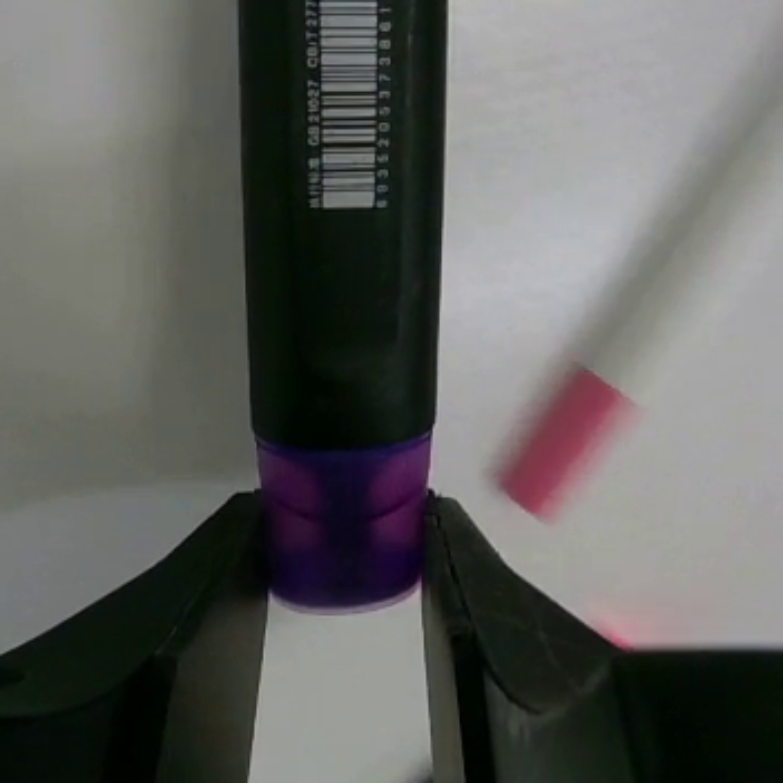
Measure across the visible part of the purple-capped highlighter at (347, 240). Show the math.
Actual size ≈ 2.6 cm
Edge pixels: (246, 240), (440, 240)
Apparent size = 440 − 246 = 194 px
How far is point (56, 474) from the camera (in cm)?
15.2
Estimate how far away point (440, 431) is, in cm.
17.3
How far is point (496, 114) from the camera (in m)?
0.146
